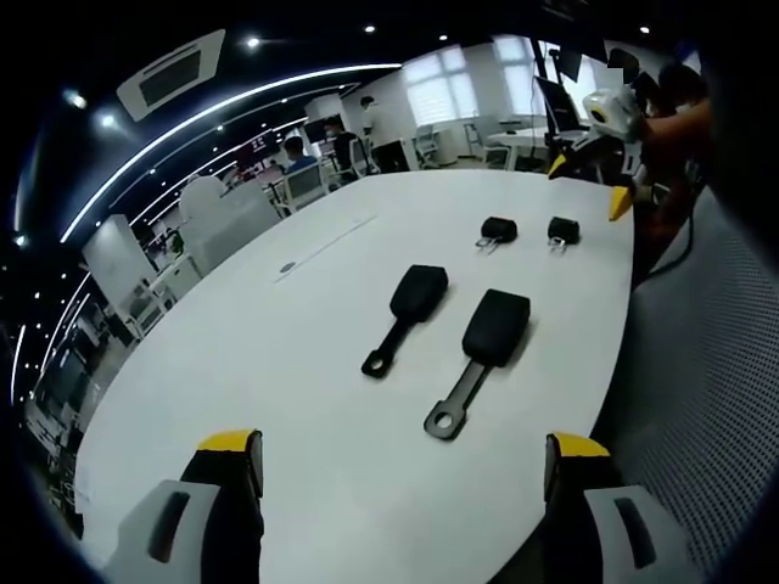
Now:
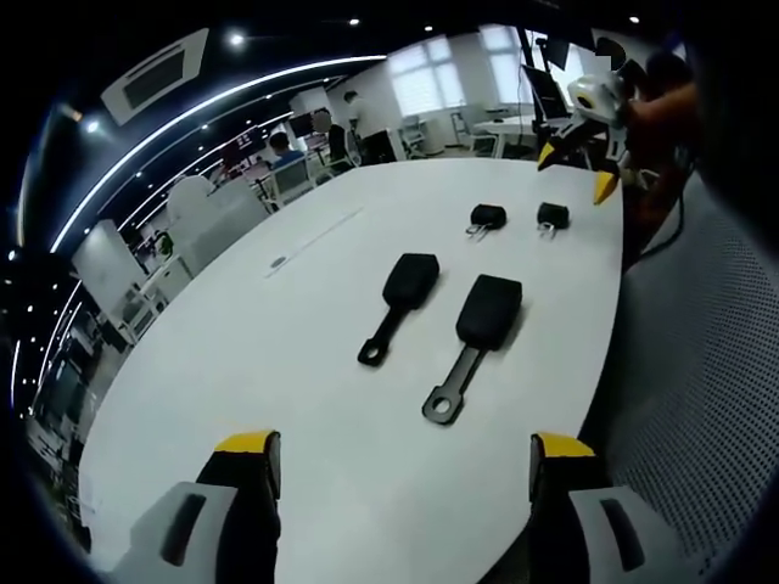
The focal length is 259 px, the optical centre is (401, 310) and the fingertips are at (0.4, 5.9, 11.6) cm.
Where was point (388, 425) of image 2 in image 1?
[390, 437]
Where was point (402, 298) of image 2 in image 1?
[409, 310]
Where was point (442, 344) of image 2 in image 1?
[447, 359]
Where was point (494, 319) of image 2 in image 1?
[501, 334]
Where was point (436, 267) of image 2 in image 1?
[444, 279]
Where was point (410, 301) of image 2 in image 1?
[417, 313]
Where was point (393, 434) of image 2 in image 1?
[394, 447]
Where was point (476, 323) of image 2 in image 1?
[483, 338]
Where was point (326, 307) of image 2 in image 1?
[333, 315]
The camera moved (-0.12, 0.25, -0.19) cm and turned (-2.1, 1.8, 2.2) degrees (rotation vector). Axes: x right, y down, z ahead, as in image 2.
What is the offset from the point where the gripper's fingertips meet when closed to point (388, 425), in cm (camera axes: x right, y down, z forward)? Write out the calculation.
Same point in image 1: (390, 437)
Lens distortion: small
Without the rotation = (390, 437) rotated by (2.1, -1.8, -2.2) degrees = (387, 426)
Shift in x = 387 - 388 = -1 px, too small to triangulate
Depth ≈ 20.6 cm
Right of the camera ≈ -1.1 cm
Down from the camera ≈ 9.8 cm
Offset = (right, down, depth) - fingertips = (-1.1, 9.8, 20.6) - (0.4, 5.9, 11.6) = (-1.5, 3.9, 9.0) cm
If I closed now, would that point be between the fingertips? no
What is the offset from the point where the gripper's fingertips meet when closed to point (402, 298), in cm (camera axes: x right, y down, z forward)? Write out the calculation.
Same point in image 1: (409, 310)
Lens distortion: small
Without the rotation = (409, 310) rotated by (2.1, -1.8, -2.2) degrees = (401, 300)
Shift in y = 300 - 298 = 2 px, too small to triangulate
Depth ≈ 29.0 cm
Right of the camera = (x - centre x) × depth / focal length = (402 - 401) × 29.0 / 259 = 0.1 cm
Down from the camera = (y - centre y) × depth / focal length = (298 - 310) × 29.0 / 259 = -1.3 cm
Offset = (right, down, depth) - fingertips = (0.1, -1.3, 29.0) - (0.4, 5.9, 11.6) = (-0.3, -7.2, 17.4) cm
If I closed now, would that point be between the fingertips? no
